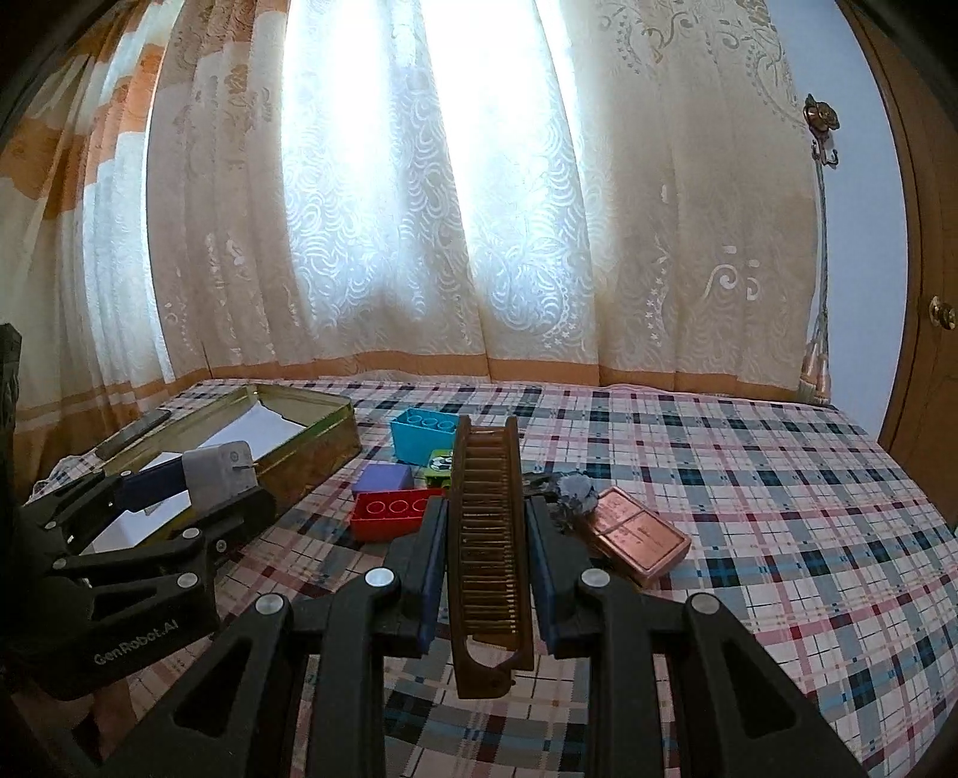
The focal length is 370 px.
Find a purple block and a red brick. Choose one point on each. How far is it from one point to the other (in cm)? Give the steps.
Purple block: at (386, 479), depth ≈ 26.9 cm
Red brick: at (393, 513), depth ≈ 23.1 cm
Difference across the image ≈ 2.1 cm
Depth difference = 26.9 - 23.1 = 3.8 cm
Total distance = sqrt(difference across the image^2 + depth difference^2) = sqrt(2.1^2 + 3.8^2) = 4.3 cm
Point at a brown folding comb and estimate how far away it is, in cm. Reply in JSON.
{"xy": [487, 527], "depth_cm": 10.7}
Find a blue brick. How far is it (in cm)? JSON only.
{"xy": [422, 441], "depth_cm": 30.3}
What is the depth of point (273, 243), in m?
0.448
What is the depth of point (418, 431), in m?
0.300
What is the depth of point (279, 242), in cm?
44.6
